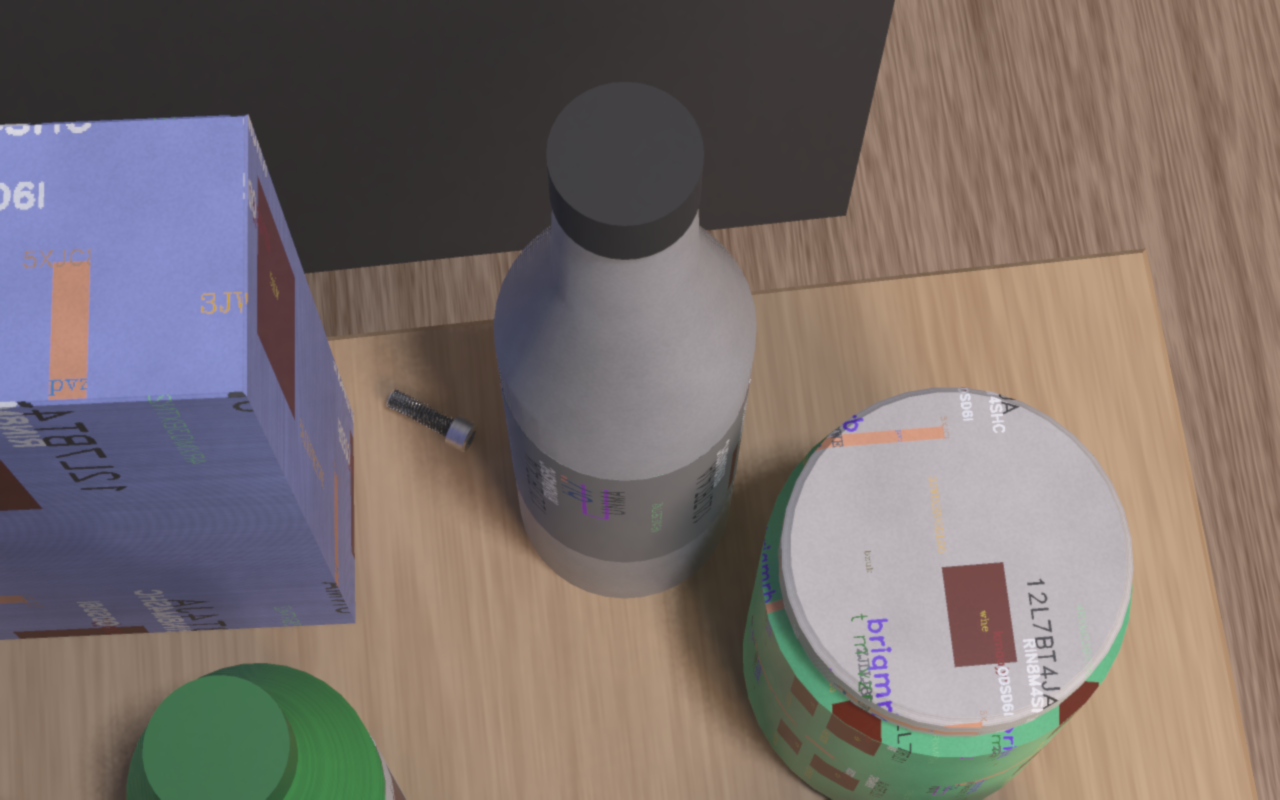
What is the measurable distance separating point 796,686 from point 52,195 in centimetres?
20.6

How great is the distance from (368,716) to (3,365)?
0.680ft

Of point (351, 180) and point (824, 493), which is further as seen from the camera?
point (351, 180)

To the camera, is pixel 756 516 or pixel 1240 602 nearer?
pixel 756 516

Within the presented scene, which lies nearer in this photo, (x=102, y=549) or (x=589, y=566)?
(x=102, y=549)

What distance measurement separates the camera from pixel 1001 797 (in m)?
0.633

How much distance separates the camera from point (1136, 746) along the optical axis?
637 millimetres

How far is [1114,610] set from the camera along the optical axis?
1.729 ft

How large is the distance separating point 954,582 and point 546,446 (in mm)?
99

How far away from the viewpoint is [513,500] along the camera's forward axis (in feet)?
2.162

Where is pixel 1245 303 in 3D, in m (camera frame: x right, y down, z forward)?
(0.356, -0.057, 1.364)

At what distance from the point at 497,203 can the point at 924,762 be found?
796mm

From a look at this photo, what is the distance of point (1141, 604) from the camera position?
65.0 cm

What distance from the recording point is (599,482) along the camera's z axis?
54.5 cm

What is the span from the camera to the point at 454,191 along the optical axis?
4.201 feet

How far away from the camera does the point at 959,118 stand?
1401 mm

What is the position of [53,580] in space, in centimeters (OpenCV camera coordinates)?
(-14.8, 4.6, 58.7)
